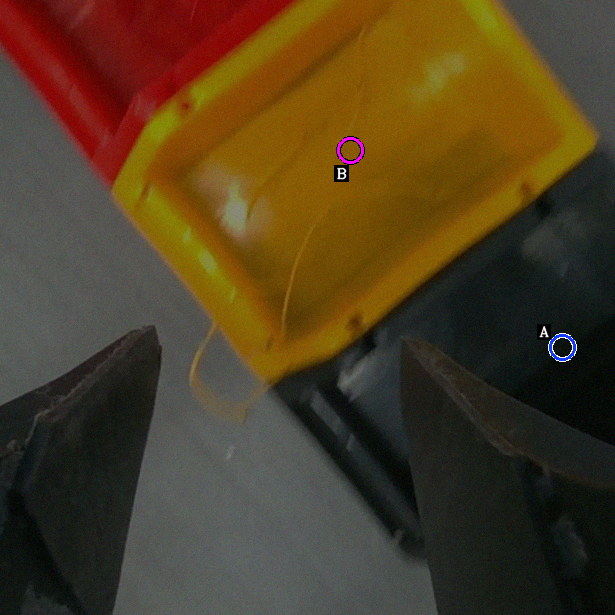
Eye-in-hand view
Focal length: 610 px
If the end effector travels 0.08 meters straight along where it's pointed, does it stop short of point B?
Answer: yes
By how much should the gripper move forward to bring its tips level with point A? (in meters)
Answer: 0.099
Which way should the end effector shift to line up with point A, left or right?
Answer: right
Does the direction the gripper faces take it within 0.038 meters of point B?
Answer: no
